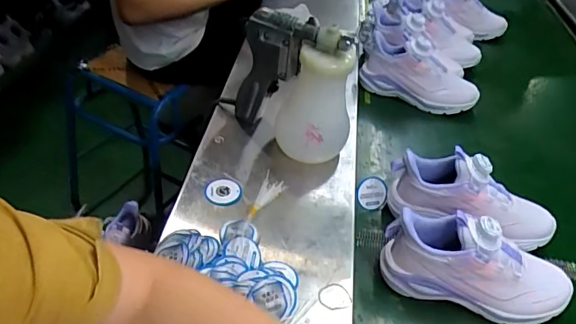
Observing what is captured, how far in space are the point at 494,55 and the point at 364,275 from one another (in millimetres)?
666

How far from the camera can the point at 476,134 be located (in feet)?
2.731

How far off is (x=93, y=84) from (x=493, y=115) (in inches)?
38.32

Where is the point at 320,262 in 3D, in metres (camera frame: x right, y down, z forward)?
(0.039, 0.119, 0.549)

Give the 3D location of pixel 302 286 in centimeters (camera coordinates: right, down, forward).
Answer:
(1.7, 14.1, 52.5)

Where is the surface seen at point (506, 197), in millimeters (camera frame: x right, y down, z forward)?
(288, 47, 615)

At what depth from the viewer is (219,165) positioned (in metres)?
0.649

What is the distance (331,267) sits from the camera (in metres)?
0.546

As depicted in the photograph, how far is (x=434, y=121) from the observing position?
2.763 ft

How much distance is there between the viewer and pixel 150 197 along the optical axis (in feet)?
5.216

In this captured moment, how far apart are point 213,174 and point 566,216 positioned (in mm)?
534

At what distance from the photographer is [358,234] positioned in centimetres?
62.5

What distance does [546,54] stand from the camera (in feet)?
3.208

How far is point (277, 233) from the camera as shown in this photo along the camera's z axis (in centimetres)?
58.2

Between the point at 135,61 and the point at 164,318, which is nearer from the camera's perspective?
the point at 164,318

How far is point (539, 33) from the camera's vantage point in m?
1.012

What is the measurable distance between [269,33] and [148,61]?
23.37 inches

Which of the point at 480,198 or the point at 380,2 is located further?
the point at 380,2

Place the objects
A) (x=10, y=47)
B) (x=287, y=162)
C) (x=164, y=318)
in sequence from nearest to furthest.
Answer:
(x=164, y=318)
(x=287, y=162)
(x=10, y=47)

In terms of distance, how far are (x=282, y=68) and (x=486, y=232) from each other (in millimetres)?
323

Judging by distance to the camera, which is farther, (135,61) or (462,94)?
(135,61)

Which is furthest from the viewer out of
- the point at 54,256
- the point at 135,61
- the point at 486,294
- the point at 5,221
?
the point at 135,61

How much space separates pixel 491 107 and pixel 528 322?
45.4 cm
